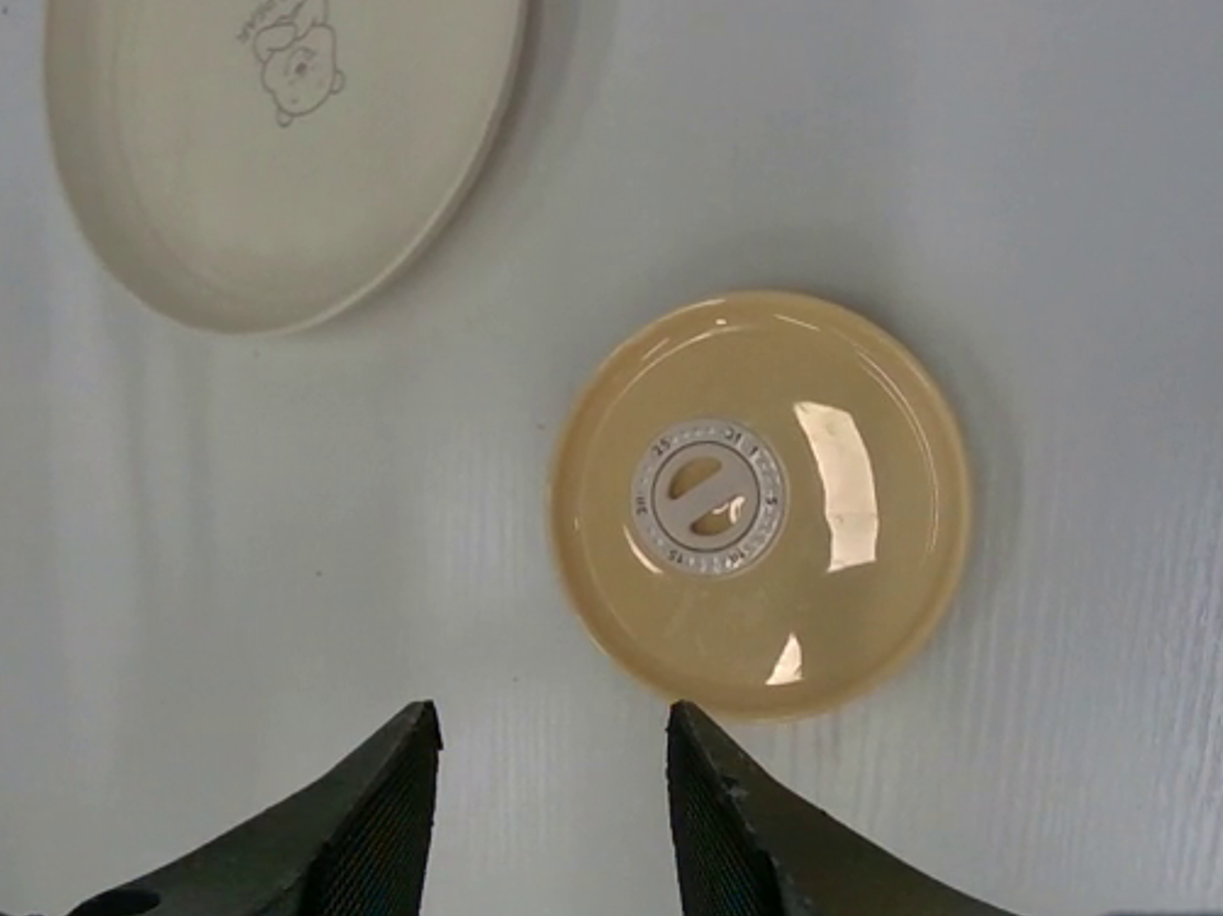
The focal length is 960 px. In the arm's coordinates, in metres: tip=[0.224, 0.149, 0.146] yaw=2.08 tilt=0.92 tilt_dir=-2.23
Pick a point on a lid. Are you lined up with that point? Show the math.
Lid: at (761, 498)
Going straight down, the gripper lands at: (753, 640)
Error right in the picture ≈ 0.001 m
Error up in the picture ≈ 0.038 m
Picture right, in the arm's axes = (cos(yaw), sin(yaw)) = (cos(2.08), sin(2.08)) = (-0.487, 0.873)
Picture up, in the arm's axes = (-sin(yaw), cos(yaw)) = (-0.873, -0.487)
Move = error right × picture right + error up × picture up = 0.001 × (-0.487, 0.873) + 0.038 × (-0.873, -0.487) = (-0.034, -0.018) m
Target = tip + move = (0.224, 0.149) + (-0.034, -0.018) = (0.190, 0.131) m
Distance to move = √((-0.034)² + (-0.018)²) = 0.038 m
Lined up (within 0.02 m)? 0.038 ≥ 0.02, so no
